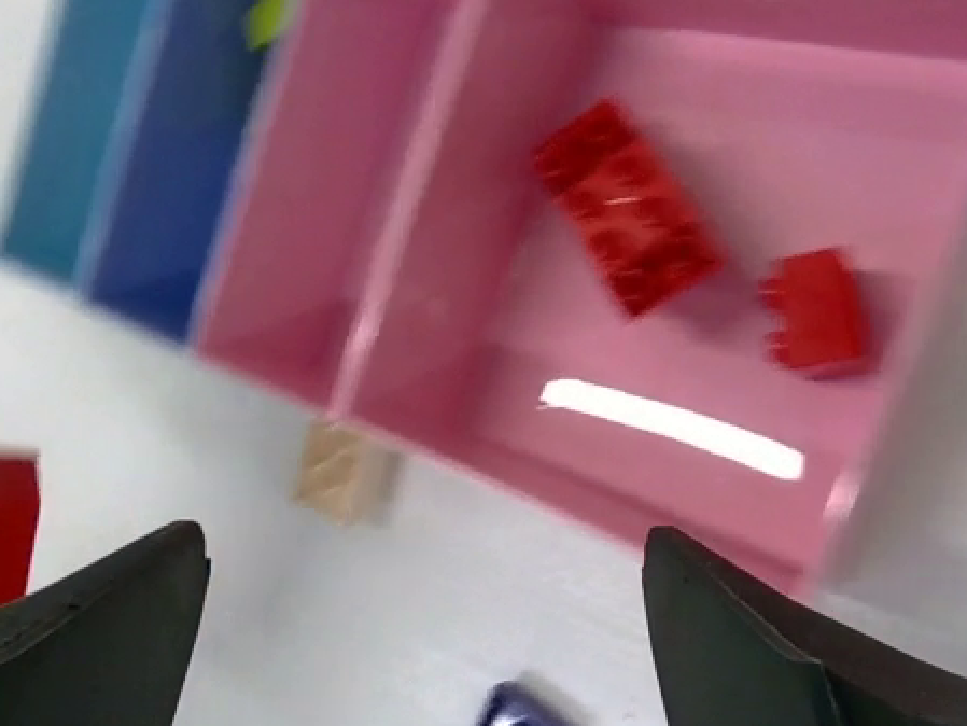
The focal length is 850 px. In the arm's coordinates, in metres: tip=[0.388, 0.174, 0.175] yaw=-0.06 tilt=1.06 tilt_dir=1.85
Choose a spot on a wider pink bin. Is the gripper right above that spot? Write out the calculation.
Wider pink bin: pixel (819, 72)
Going straight down, the gripper lands at: (603, 534)
Error right in the image ≈ 0.050 m
Error up in the image ≈ 0.144 m
Image right, in the arm's axes = (cos(yaw), sin(yaw)) = (cos(-0.06), sin(-0.06)) = (0.998, -0.060)
Image up, in the arm's axes = (-sin(yaw), cos(yaw)) = (0.060, 0.998)
Move = error right × image right + error up × image up = 0.050 × (0.998, -0.060) + 0.144 × (0.060, 0.998) = (0.059, 0.141) m
Goal = tip + move = (0.388, 0.174) + (0.059, 0.141) = (0.447, 0.315) m
Distance to move = √(0.059² + 0.141²) = 0.153 m
Lined up (within 0.02 m)? 0.153 ≥ 0.02, so no
